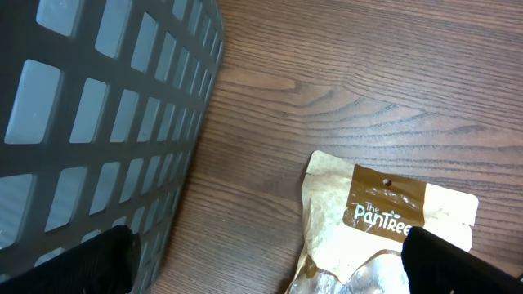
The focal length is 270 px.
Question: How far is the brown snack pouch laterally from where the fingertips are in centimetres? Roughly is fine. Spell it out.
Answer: ten centimetres to the right

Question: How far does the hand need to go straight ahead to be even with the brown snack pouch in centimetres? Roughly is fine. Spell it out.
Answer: thirteen centimetres

